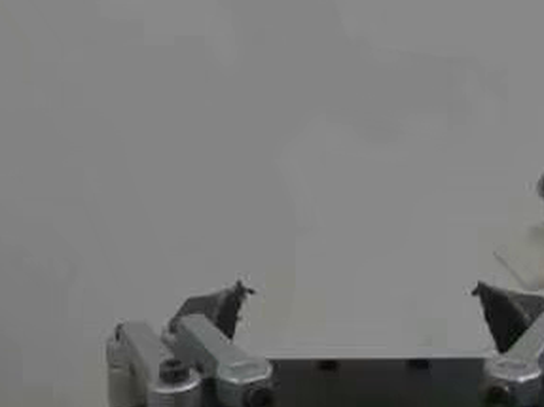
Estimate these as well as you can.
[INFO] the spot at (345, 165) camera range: 0.65 metres
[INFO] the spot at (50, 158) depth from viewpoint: 0.66 metres
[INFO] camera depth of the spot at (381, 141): 0.65 metres
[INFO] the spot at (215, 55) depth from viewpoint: 0.64 metres
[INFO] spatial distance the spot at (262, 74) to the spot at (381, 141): 0.14 metres
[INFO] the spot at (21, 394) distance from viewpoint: 0.71 metres
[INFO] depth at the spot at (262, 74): 0.64 metres
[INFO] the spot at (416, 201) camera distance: 0.66 metres
